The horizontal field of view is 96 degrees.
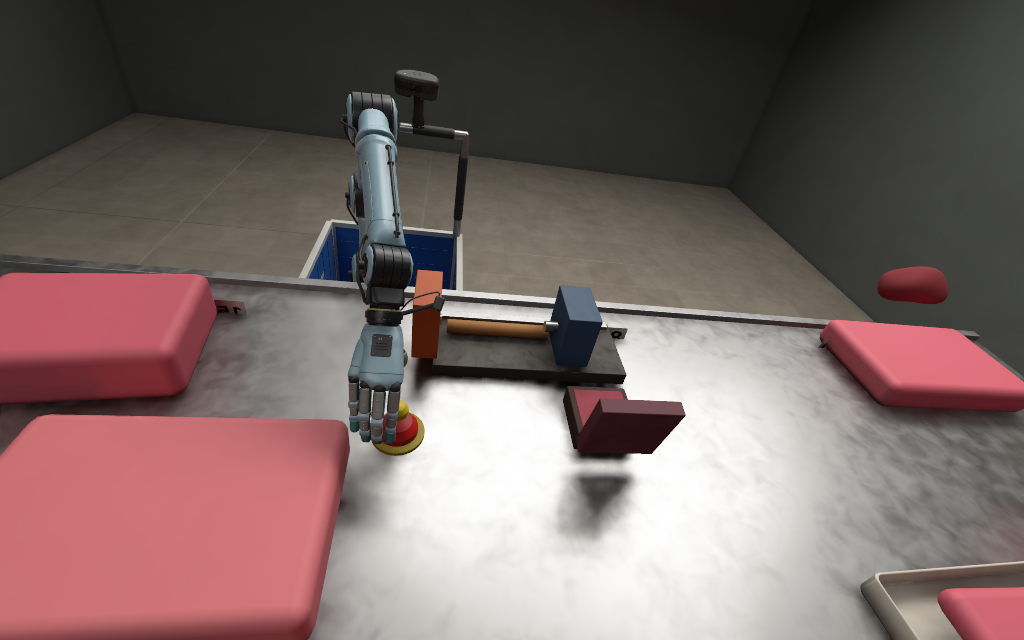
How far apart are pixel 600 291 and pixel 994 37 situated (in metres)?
2.743

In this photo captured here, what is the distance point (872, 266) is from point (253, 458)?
4122 mm

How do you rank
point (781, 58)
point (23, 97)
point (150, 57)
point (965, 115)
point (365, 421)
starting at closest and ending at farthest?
point (365, 421)
point (965, 115)
point (23, 97)
point (150, 57)
point (781, 58)

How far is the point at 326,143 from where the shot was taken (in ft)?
14.333

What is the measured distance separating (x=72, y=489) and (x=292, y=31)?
4.427 meters

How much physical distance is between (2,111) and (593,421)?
14.187ft

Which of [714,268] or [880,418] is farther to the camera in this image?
[714,268]

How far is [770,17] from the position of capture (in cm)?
418.1

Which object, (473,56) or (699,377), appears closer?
(699,377)

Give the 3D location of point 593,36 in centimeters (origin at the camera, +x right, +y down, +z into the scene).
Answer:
(73.6, -256.0, 415.4)

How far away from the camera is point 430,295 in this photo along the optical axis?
1017 mm

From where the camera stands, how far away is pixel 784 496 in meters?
0.978

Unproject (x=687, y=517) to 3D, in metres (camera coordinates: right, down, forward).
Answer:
(0.344, 0.387, 0.902)

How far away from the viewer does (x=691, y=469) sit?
99.5cm

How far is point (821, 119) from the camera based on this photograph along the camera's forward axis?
156.12 inches

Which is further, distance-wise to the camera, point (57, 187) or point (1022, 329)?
point (57, 187)

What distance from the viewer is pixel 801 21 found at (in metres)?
4.223

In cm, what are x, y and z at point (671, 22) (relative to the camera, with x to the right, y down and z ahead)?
(143.5, -267.6, 413.8)

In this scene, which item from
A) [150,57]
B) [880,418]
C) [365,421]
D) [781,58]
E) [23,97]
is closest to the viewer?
[365,421]

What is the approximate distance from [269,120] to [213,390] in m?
4.303

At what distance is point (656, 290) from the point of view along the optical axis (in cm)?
321.7

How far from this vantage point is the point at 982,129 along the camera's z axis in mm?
2766

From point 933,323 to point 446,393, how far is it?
344.5cm
